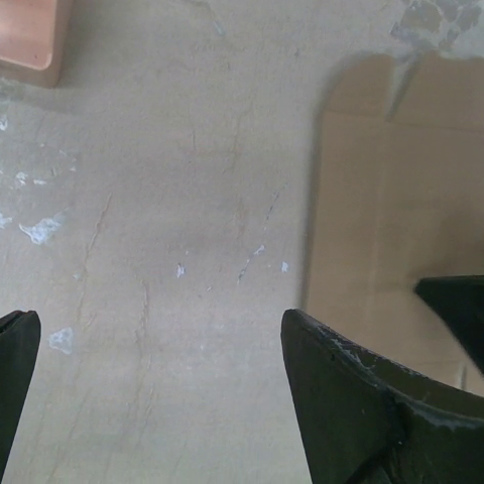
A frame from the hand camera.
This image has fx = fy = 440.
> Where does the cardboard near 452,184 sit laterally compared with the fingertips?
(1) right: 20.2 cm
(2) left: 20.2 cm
1
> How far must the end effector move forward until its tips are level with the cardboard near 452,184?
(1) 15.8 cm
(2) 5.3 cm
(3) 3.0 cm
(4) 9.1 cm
1
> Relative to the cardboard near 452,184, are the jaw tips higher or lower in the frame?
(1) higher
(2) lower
2
